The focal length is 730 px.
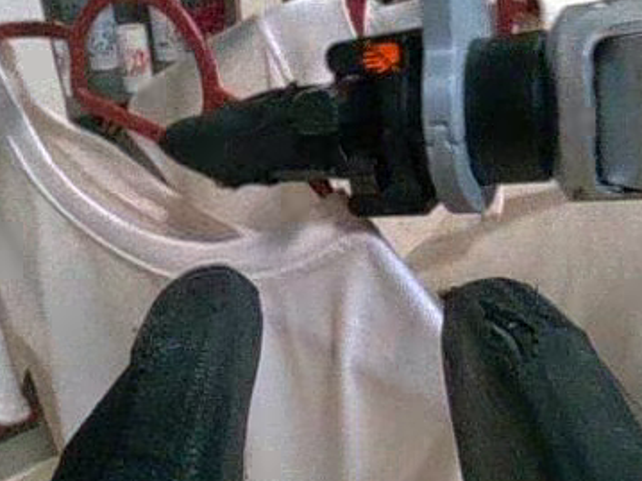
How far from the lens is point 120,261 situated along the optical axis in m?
0.334

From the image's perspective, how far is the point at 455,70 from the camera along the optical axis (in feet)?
0.691

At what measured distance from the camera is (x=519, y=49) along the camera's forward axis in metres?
0.211

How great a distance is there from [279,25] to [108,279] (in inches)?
5.75

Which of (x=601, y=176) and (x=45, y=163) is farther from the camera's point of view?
(x=45, y=163)

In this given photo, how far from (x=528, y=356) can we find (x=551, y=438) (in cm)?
1.2

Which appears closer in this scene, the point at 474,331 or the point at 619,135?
the point at 474,331

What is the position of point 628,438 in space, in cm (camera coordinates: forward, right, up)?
(6.6, 2.7, -1.8)

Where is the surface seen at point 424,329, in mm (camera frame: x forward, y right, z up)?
(264, 37, -32)

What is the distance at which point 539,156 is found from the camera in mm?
214

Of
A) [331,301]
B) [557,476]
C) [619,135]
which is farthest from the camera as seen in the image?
[331,301]

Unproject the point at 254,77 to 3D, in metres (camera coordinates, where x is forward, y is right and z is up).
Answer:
(0.347, -0.032, 0.077)

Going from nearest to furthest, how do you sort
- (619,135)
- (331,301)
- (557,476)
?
(557,476) < (619,135) < (331,301)

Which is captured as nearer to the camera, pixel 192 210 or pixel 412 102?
pixel 412 102

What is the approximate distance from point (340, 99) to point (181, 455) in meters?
0.170

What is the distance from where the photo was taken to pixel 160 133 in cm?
30.7

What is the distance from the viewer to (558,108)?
0.676 ft

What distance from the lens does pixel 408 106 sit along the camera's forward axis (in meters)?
0.219

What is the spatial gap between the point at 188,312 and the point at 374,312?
0.188 meters

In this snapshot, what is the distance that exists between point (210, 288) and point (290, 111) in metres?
0.145

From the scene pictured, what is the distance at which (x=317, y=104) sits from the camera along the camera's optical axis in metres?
0.224

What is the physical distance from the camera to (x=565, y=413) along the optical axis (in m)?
0.069

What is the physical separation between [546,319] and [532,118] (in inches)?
5.33
